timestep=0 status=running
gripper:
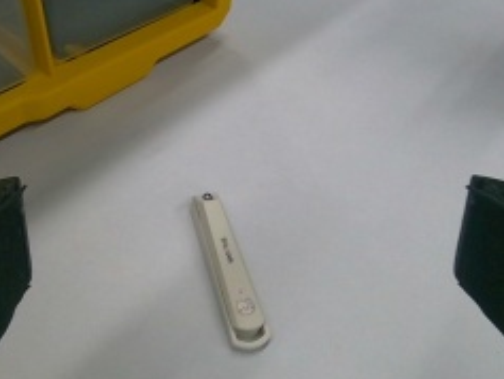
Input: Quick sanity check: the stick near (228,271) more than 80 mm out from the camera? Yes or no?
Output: yes
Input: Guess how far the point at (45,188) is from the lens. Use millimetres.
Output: approximately 212 mm
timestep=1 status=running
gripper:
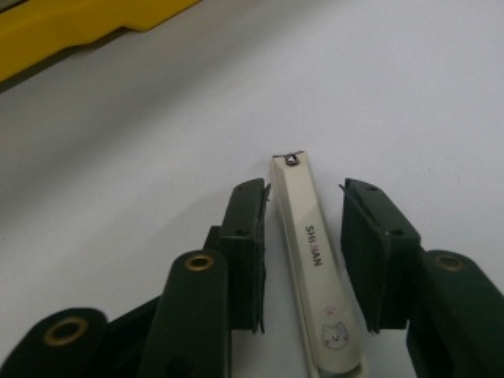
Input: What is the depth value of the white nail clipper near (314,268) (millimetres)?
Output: approximately 95 mm
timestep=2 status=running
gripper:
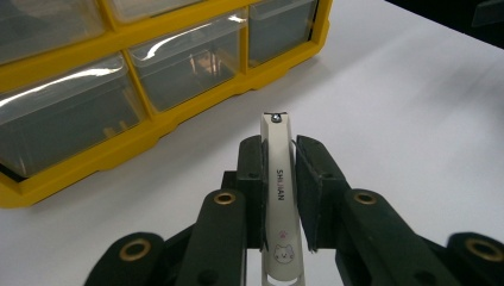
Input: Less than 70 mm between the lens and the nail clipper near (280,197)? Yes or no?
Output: no
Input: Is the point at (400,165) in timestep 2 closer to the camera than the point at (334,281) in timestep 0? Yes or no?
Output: no
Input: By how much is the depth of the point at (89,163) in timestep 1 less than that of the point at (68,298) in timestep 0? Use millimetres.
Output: 52 mm
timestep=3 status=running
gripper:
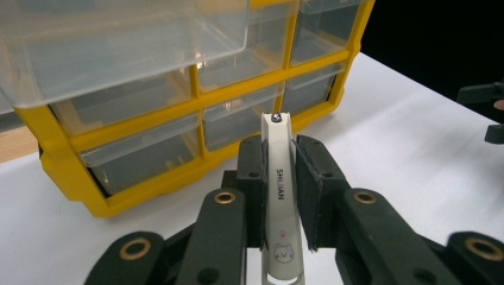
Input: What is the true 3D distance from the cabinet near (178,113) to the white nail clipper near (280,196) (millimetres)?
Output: approximately 201 mm
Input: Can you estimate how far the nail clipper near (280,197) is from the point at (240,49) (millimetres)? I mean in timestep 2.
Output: approximately 236 mm
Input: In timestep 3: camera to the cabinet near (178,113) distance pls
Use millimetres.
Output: approximately 261 mm
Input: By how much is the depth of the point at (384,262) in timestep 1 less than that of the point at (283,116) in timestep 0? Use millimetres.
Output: 204 mm
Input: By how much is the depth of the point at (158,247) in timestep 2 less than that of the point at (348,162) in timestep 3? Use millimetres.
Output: 329 mm
